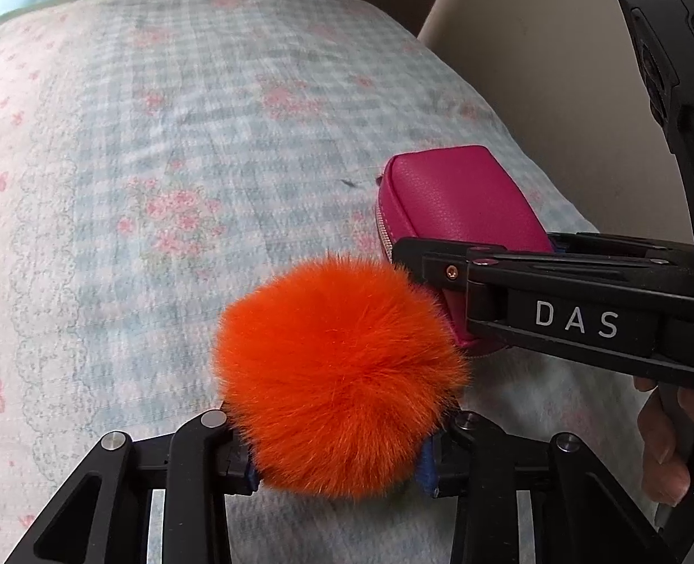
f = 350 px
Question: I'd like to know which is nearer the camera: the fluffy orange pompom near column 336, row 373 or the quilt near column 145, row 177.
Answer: the fluffy orange pompom

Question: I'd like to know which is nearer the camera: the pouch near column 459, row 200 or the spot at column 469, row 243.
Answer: the spot at column 469, row 243

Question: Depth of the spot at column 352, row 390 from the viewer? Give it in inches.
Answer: 3.1 inches

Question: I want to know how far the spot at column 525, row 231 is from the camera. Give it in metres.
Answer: 0.134 metres

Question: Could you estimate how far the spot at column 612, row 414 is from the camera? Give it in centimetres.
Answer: 17.1 centimetres

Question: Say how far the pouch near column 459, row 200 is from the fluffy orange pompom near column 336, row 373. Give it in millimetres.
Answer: 97 millimetres

